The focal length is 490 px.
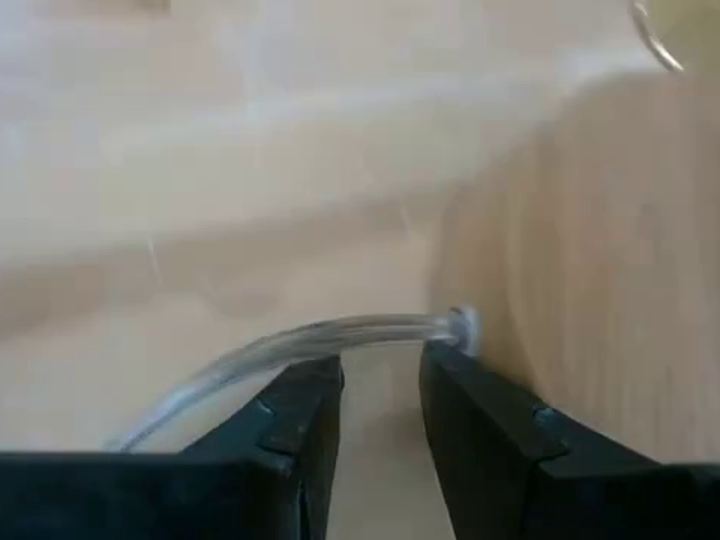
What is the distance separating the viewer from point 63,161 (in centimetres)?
11.5

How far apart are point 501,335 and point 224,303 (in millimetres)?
72

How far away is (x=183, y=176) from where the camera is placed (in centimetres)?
12.4

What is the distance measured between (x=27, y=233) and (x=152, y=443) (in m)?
0.06

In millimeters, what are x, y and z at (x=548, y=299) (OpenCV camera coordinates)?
(52, 8, 139)

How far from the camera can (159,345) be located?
0.344 feet

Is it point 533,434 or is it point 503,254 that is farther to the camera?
point 503,254

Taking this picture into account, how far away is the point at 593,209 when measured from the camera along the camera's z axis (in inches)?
6.17

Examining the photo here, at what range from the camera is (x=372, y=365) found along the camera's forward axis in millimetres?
119

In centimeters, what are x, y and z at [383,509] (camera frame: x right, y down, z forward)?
(0.5, 5.3, 10.7)

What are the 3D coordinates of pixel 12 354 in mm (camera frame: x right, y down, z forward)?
(-72, 17, 93)

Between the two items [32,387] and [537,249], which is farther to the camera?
[537,249]

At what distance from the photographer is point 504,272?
140mm

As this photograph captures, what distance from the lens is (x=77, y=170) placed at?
4.53 inches

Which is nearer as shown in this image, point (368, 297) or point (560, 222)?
point (368, 297)

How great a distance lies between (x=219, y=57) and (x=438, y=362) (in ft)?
0.38

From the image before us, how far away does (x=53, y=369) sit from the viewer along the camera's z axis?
9.5cm

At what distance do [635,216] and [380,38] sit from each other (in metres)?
0.10

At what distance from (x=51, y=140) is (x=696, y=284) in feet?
0.62

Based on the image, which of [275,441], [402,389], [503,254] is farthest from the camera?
[503,254]

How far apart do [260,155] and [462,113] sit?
73mm

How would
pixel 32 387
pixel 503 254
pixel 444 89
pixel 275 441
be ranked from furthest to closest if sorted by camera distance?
pixel 444 89 → pixel 503 254 → pixel 32 387 → pixel 275 441

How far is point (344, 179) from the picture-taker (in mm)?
140
